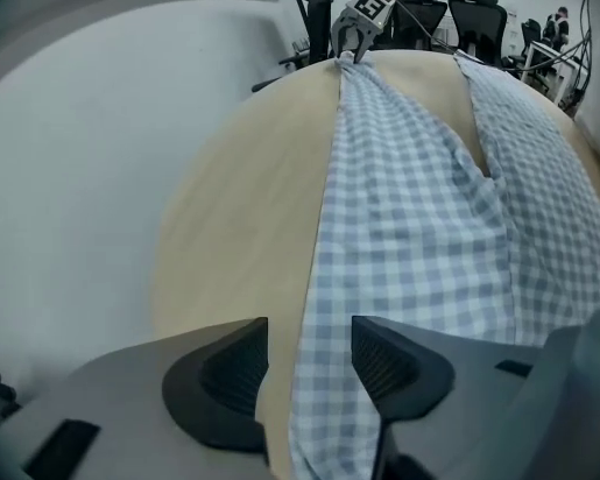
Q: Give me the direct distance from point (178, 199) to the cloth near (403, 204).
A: approximately 36.5 centimeters
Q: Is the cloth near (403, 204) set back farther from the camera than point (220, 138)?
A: nope
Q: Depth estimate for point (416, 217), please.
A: approximately 13.8 centimeters
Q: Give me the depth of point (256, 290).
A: approximately 16.3 centimeters
